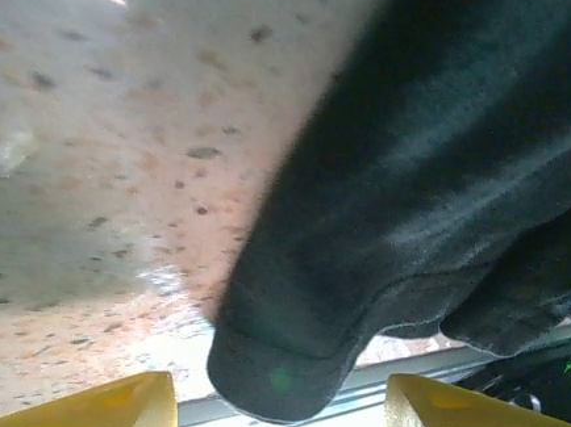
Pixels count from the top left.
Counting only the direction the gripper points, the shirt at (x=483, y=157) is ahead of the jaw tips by 0.9 cm.
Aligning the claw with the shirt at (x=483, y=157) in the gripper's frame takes 3.2 cm to the right and 4.3 cm up.
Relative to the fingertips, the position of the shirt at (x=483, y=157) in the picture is higher.
